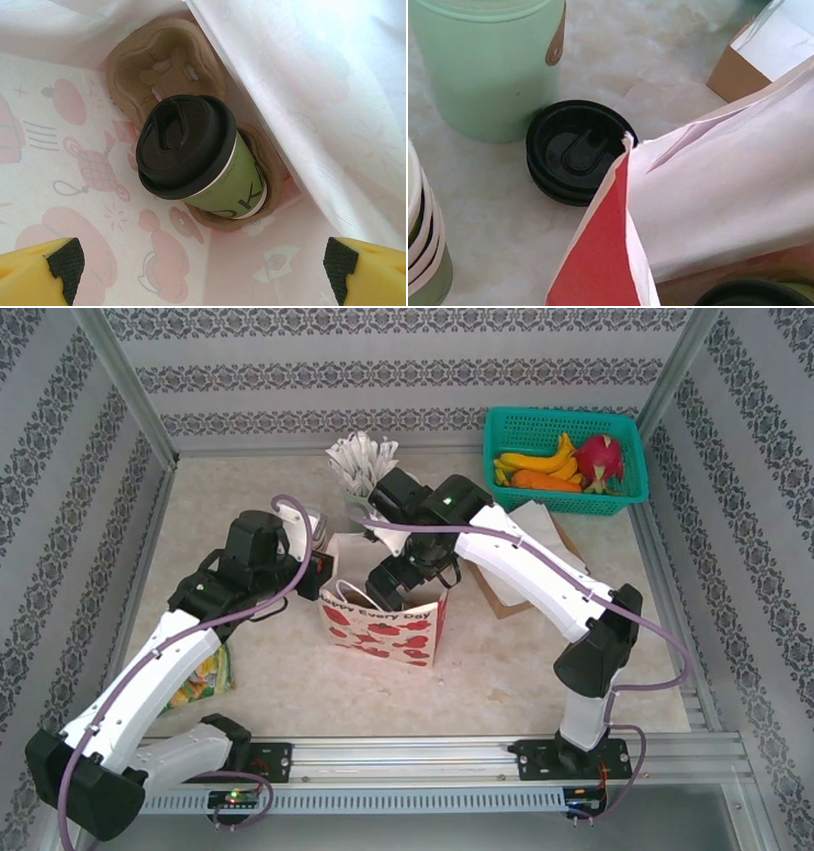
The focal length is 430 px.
[request] Tell me which of the spot at (663, 217) and the spot at (507, 300) sits nearer to the lens.
[reply] the spot at (663, 217)
[request] Tell me which of the spot at (500, 167) and the spot at (427, 265) sits nearer to the lens.
[reply] the spot at (427, 265)
[request] Work out how far the spot at (596, 61) is from the camera's viewpoint. I need it in cm.
[reply] 43.8 centimetres
